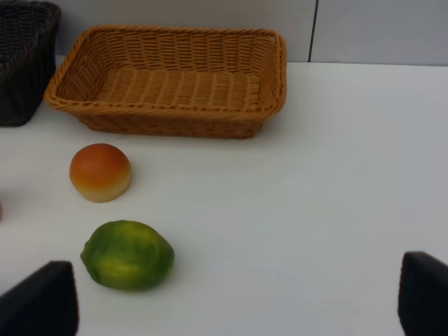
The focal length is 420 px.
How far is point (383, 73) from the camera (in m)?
0.654
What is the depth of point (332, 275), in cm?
41.3
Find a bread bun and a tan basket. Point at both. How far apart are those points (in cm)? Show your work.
Bread bun: at (100, 172), depth ≈ 46.1 cm
Tan basket: at (168, 122), depth ≈ 52.4 cm
Gap in the image plane ≈ 9.0 cm
Depth gap = 52.4 - 46.1 = 6.3 cm
Straight-line distance = √(gap in the image plane² + depth gap²) = √(9.0² + 6.3²) = 11.0 cm
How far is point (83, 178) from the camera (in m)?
0.460
